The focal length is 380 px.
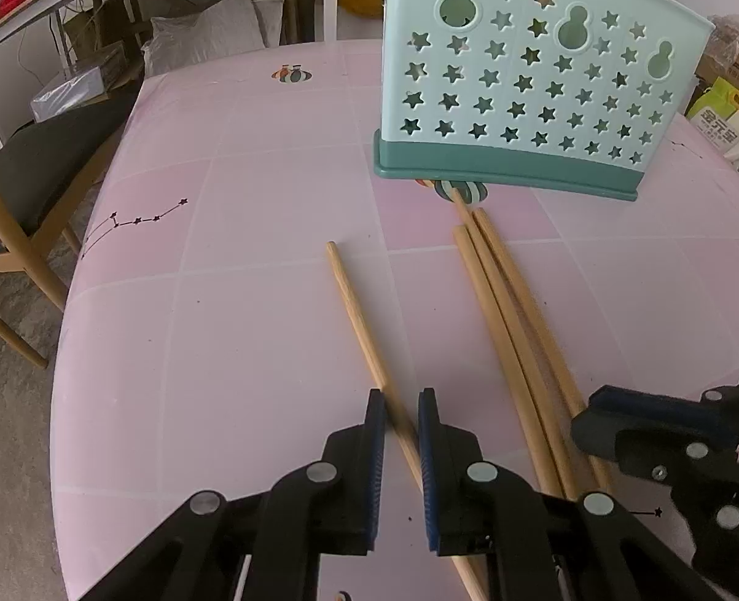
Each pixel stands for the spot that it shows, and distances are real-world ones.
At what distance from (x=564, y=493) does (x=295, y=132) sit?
263 millimetres

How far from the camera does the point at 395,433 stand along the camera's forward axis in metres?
0.13

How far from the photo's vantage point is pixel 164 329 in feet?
0.50

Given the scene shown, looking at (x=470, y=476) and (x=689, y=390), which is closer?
(x=470, y=476)

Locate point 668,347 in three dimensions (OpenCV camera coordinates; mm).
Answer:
(152, 24, 148)

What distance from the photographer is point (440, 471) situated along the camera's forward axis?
81 mm

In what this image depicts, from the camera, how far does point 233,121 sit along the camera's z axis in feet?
0.86

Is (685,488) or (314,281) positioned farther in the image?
(314,281)

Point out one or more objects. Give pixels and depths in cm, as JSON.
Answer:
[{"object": "single chopstick", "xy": [360, 322], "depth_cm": 15.2}, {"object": "mint-green utensil holder", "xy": [529, 83], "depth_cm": 16.0}]

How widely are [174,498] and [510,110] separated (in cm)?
23.6

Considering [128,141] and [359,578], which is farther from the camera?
[128,141]

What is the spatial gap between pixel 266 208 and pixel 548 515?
189mm

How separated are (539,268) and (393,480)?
4.87 inches

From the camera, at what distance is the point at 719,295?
0.550 ft

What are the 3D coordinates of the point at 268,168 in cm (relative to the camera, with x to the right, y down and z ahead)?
(-6.4, -8.2, 22.0)

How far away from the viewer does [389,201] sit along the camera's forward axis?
201 millimetres

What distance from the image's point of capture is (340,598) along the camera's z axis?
0.305ft

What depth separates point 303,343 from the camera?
15.0cm
